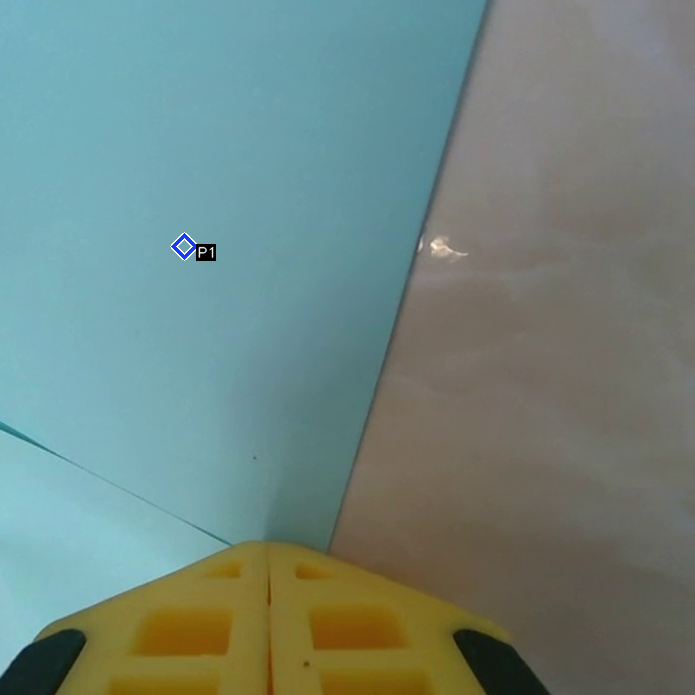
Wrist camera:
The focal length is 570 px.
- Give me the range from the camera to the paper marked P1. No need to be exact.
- 3 inches.
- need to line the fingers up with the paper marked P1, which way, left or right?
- Left.
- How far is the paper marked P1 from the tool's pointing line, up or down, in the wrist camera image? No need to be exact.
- 2 inches up.
